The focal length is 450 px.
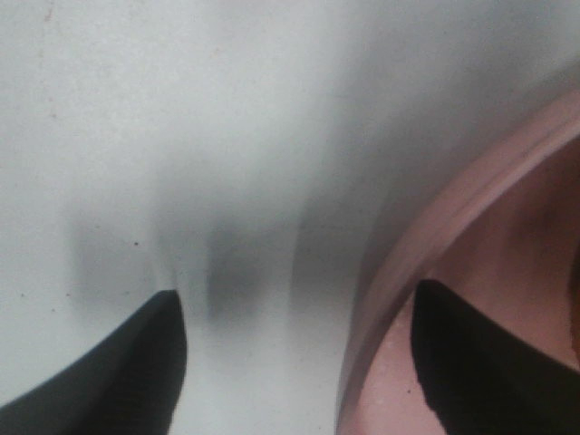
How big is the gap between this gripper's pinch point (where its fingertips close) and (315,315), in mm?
13

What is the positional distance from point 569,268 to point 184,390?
0.378 ft

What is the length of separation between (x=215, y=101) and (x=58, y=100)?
0.035m

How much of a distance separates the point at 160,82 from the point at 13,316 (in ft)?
0.247

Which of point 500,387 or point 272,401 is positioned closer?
point 500,387

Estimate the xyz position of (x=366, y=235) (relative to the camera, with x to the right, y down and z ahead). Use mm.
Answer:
(21, 9, 123)

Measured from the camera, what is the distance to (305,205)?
118 mm

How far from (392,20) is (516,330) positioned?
0.302ft

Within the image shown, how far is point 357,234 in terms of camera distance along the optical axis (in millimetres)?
123

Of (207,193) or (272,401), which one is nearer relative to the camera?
(207,193)

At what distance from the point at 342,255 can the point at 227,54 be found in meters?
0.060

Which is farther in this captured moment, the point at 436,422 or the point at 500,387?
the point at 436,422

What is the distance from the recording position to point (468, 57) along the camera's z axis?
0.357 ft

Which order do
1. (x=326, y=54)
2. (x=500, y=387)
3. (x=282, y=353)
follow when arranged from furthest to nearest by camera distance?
(x=282, y=353), (x=326, y=54), (x=500, y=387)

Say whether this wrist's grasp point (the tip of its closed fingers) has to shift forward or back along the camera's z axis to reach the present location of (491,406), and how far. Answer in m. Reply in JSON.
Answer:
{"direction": "back", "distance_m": 0.034}

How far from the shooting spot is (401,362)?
0.134m

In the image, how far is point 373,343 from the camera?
128mm

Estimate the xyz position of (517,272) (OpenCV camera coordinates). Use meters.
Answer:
(0.062, 0.019, 0.123)

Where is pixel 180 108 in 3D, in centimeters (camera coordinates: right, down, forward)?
(-2.6, -2.2, 10.7)

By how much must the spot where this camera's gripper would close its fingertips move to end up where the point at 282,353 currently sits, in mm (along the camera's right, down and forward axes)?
(-2, 14, 14)

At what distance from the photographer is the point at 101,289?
0.122 metres

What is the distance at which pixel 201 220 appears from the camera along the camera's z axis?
0.384 ft

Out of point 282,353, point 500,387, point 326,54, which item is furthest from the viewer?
point 282,353

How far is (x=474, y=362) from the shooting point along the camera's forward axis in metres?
0.093

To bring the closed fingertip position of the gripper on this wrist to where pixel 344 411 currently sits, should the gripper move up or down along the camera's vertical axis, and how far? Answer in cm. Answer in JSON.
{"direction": "down", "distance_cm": 3.4}

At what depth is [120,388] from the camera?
0.095 metres
